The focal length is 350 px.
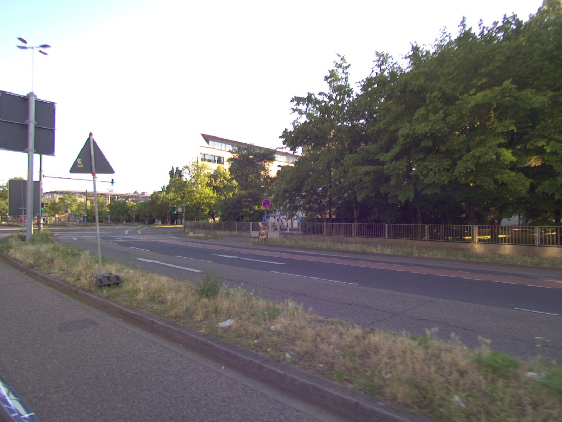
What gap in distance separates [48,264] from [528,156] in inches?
694

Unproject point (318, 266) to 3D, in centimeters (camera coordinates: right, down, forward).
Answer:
(126, 183, 1198)

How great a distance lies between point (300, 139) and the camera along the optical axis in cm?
2089

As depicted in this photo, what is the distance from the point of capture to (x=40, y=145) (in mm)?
17709

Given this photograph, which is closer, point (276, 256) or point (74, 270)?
point (74, 270)

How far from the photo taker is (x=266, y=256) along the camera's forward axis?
1543cm

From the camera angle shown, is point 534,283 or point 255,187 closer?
point 534,283

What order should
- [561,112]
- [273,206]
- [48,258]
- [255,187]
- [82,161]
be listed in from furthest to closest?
[255,187], [273,206], [561,112], [48,258], [82,161]

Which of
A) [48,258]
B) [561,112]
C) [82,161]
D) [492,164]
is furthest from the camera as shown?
[492,164]

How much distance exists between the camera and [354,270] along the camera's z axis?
11.0 m

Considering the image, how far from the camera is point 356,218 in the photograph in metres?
28.0

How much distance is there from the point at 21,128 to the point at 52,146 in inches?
57.3

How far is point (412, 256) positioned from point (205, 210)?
34872 mm

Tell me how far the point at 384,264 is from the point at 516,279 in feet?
13.9

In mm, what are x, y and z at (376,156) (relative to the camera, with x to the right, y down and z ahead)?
(5037, -2794, 18512)

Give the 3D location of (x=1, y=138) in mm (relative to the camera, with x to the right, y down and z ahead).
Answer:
(-13297, -3368, 16526)

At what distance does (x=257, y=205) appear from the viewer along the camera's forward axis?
1304 inches

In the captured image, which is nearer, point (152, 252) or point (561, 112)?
point (561, 112)

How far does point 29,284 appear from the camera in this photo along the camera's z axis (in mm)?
7935

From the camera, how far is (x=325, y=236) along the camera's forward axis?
24267 millimetres

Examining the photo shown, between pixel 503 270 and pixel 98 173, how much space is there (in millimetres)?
12065

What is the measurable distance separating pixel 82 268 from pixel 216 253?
8.29m

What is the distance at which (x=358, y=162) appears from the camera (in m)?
20.3
